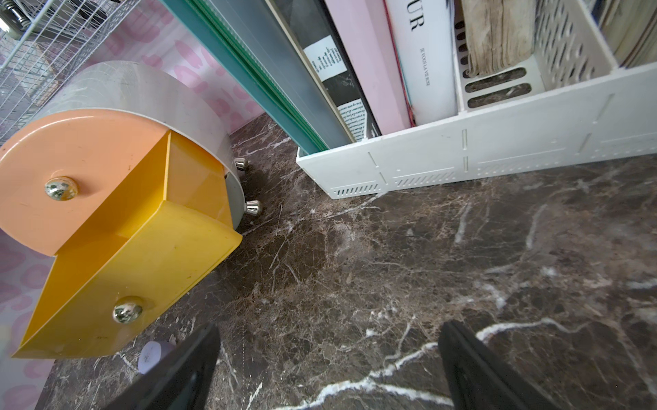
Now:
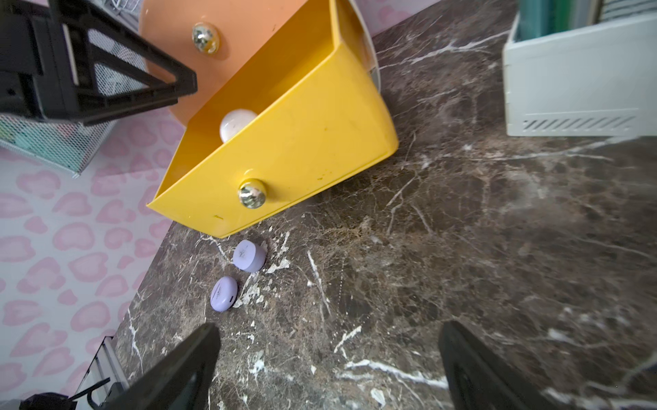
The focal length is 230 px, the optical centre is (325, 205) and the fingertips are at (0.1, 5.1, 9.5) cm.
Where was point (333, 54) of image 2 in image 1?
[160, 207]
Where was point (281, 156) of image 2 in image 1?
[146, 274]
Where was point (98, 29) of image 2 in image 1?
out of view
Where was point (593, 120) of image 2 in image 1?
[363, 187]
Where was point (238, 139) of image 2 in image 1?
[101, 274]
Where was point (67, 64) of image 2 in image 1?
out of view
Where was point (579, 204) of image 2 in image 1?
[369, 240]
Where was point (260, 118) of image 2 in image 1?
[115, 256]
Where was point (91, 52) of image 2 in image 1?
out of view
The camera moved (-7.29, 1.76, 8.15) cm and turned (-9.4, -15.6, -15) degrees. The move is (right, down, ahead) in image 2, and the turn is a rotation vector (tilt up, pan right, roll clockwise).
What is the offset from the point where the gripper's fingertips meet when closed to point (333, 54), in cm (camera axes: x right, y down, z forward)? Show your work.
In image 1: (160, 207)
Lens distortion: small, but non-square pixels can throw off triangulation
Depth by eye ≈ 11.7 cm
Right of the camera ≈ 0.4 cm
Down from the camera ≈ -7.2 cm
From the fingertips = (right, down, depth) - fingertips = (0.4, -7.2, 11.7) - (0.1, 5.1, 9.5) = (0.3, -12.3, 2.2) cm
Would closing now pinch that exact spot? no
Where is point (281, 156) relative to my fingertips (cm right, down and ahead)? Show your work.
In image 1: (146, 274)
Lens distortion: small
Without the rotation = (146, 274) rotated by (9.4, 15.6, 15) degrees = (228, 195)
Disparity in x = 228 - 281 = -53 px
Pixels from centre = 228 - 325 = -97 px
Depth = (focal length * move right - pixels from centre * move ahead) / disparity = (230 * (-7.29) - (-97) * 8.15) / (-53) = (-1676.7 - (-790.55)) / (-53) = -886.15 / (-53) = 16.7 cm
Right of the camera ≈ -3.2 cm
Down from the camera ≈ -3.3 cm
From the fingertips = (right, down, depth) - fingertips = (-3.2, -3.3, 16.7) - (0.1, 5.1, 9.5) = (-3.3, -8.4, 7.2) cm
Would closing now pinch that exact spot? no
